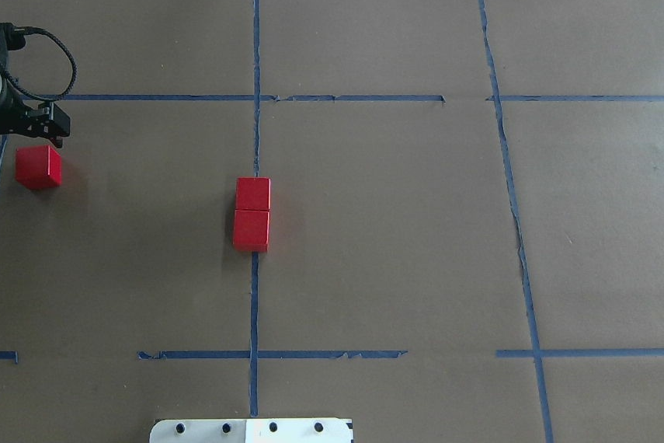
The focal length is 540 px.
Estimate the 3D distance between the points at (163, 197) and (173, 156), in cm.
6.8
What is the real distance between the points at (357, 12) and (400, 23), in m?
0.08
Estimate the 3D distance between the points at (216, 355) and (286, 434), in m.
0.14
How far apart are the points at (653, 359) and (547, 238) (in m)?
0.21
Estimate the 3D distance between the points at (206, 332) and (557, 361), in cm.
49.4
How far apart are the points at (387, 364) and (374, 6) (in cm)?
59.7
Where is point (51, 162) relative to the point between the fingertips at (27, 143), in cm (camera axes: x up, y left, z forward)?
-2.8, -2.8, 1.8
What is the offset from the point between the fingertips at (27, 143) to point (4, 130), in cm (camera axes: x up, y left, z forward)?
1.1, -2.5, -12.0
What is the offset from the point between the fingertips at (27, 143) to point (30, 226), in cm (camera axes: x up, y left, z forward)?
-12.5, 0.8, 2.8
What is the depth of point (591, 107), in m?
0.90
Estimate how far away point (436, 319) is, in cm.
77.6
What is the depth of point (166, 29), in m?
0.94
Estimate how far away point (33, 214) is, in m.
0.82
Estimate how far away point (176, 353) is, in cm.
75.6
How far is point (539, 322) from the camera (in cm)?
77.4
